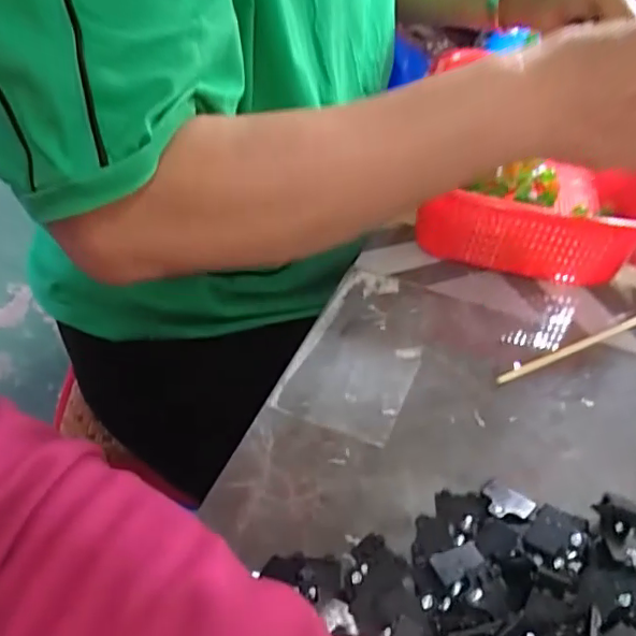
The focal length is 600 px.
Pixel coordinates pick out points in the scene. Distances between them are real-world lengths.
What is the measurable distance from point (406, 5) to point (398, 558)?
0.534 metres

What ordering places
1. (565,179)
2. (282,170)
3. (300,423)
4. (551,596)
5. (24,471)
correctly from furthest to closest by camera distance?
1. (565,179)
2. (300,423)
3. (282,170)
4. (551,596)
5. (24,471)

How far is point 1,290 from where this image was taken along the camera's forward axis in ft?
4.737

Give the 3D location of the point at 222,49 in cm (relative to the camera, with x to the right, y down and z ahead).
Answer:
(-4.2, -11.7, 27.7)

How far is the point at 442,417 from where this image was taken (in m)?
0.334

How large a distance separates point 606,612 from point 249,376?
0.277 m

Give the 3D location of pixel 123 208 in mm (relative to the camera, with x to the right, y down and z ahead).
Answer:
(-84, -46, 263)

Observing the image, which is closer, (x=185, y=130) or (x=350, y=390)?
(x=185, y=130)

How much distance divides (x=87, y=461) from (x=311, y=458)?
0.117m

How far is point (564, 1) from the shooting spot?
0.428 metres

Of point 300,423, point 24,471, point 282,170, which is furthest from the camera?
point 300,423

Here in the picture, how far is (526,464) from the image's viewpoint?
0.315 metres

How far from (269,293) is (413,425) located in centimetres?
15.2

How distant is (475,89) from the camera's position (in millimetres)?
290

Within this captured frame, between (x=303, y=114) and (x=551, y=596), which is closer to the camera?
(x=551, y=596)

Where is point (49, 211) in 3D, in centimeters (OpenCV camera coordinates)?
(-11.3, -4.4, 25.8)

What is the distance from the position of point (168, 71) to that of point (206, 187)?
4.7 cm

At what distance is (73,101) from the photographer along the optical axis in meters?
0.243

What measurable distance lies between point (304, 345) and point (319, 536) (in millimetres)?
130

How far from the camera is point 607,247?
1.273ft

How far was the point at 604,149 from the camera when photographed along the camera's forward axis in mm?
319

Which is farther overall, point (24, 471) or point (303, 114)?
point (303, 114)

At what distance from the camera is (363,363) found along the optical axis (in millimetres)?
357
